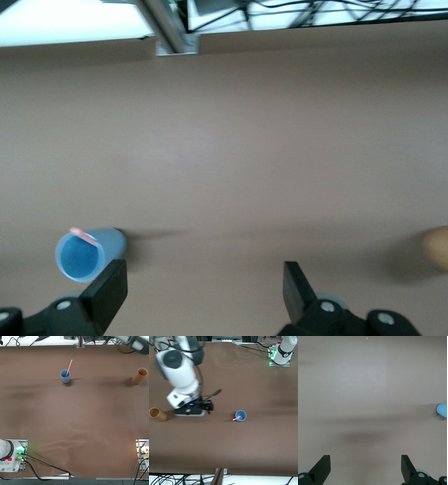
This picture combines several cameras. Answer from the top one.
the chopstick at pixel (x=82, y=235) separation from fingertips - 0.35 m
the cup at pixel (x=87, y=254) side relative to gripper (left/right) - left
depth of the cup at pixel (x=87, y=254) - 0.48 m
